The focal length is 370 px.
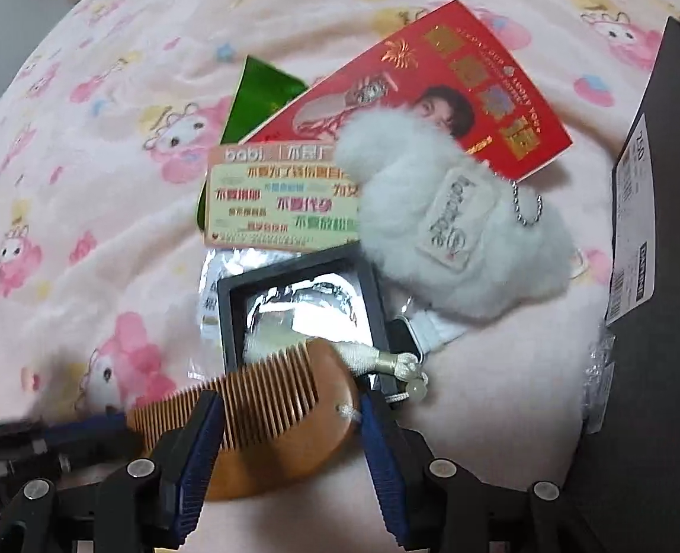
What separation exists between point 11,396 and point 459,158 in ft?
1.047

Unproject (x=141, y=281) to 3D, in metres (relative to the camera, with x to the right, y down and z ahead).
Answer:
(-0.110, 0.002, 0.183)

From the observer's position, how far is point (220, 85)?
0.231m

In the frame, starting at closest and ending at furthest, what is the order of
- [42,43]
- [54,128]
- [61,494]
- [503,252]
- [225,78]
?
[61,494] → [503,252] → [225,78] → [54,128] → [42,43]

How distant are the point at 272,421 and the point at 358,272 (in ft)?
0.220

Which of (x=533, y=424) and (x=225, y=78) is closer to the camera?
(x=533, y=424)

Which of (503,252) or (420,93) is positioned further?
(420,93)

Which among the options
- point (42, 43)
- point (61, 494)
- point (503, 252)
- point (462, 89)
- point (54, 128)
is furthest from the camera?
point (42, 43)

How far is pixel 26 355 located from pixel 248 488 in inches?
8.05

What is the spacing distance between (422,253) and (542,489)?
0.087 metres

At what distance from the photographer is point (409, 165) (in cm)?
12.9

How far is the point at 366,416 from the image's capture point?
0.108 metres

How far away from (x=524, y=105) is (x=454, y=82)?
3.3 centimetres

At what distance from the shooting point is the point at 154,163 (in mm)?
213

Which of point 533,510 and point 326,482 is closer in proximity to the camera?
point 533,510

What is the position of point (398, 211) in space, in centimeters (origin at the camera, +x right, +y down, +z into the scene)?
(2.1, -2.3, 13.0)

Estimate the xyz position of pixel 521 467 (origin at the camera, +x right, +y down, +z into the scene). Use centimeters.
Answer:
(7.5, 7.3, 11.8)

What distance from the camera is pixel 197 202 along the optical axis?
0.191 metres

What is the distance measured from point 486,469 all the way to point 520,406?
28 millimetres

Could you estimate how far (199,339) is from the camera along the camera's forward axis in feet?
0.544

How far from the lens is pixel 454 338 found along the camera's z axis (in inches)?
5.56

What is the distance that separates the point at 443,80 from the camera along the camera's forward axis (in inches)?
5.61

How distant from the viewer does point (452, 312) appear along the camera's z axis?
5.28 inches
